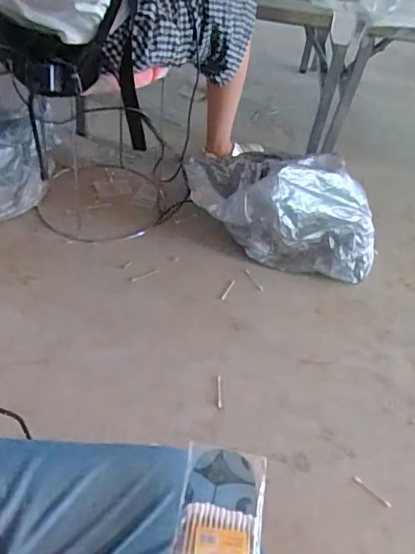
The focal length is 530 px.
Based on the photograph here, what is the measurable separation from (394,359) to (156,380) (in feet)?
1.768

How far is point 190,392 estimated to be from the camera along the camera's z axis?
1.074 m

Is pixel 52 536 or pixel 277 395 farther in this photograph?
pixel 277 395

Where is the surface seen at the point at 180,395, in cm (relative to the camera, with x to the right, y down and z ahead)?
(-5.4, 23.9, 106.8)

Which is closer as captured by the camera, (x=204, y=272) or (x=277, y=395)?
(x=277, y=395)

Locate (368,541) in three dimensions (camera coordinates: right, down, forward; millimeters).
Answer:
(273, 450, 922)

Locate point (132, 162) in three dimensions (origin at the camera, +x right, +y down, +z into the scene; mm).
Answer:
(-225, -343, 1574)

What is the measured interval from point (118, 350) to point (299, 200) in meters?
0.550

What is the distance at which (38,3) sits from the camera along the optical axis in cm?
87.8

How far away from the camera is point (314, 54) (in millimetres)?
1905

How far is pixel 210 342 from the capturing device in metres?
1.153

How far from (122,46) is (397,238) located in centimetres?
91.3

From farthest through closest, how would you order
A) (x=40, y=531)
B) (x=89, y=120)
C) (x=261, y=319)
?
(x=89, y=120), (x=261, y=319), (x=40, y=531)

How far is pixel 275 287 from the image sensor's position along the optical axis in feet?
4.287

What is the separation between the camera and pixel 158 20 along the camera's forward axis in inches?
39.70

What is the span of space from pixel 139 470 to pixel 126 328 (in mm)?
689

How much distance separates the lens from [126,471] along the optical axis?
0.452m

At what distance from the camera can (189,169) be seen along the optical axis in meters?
1.398

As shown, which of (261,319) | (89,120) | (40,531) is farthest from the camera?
(89,120)

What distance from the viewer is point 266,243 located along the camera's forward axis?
131.7cm

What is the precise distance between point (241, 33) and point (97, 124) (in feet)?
1.662

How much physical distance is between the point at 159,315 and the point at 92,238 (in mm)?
326
